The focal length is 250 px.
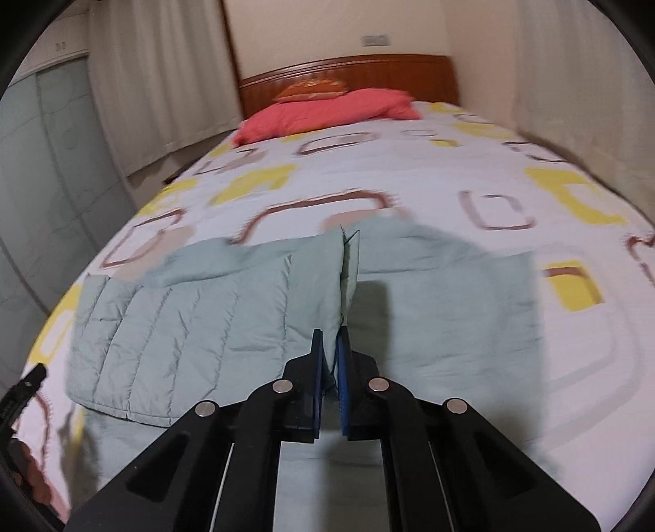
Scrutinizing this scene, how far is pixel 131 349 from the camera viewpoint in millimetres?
204

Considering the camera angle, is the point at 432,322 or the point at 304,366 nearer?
the point at 304,366

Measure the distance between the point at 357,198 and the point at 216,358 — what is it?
1.027ft

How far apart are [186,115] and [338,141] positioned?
1.338 m

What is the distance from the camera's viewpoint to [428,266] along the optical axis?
0.780 ft

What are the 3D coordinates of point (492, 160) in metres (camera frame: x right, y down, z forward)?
(0.387, -0.277, 0.471)

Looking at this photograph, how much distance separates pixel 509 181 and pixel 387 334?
43.5cm

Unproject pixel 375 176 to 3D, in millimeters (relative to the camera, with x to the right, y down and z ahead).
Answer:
(83, -189, 451)

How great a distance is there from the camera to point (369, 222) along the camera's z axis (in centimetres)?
29.6

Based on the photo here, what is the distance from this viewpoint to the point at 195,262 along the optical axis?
0.940 feet

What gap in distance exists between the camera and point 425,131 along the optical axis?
28.10 inches

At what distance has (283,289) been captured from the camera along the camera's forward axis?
233 millimetres

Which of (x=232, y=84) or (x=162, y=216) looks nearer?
(x=162, y=216)

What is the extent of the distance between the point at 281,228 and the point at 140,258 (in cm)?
31.8

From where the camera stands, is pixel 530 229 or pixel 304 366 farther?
pixel 530 229

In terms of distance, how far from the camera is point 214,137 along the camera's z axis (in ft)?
4.796

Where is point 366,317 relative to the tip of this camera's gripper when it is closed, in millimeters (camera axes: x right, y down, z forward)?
(27, -1, 75)

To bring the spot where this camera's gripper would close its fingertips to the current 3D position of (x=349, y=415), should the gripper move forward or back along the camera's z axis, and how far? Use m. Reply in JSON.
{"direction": "back", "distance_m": 0.059}

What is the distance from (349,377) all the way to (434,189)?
38.6cm

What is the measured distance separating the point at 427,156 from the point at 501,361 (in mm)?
511

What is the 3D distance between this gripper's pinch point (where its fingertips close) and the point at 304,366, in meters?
0.038

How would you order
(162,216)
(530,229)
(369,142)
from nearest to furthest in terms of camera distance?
(530,229) < (162,216) < (369,142)

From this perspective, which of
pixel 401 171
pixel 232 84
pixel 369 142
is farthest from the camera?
pixel 232 84

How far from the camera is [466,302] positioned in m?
0.200

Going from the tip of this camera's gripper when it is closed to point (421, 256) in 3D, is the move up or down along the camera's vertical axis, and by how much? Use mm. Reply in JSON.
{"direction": "up", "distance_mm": 56}

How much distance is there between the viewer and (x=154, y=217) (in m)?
0.565

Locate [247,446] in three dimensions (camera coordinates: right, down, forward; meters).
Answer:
(-0.022, 0.044, 0.051)
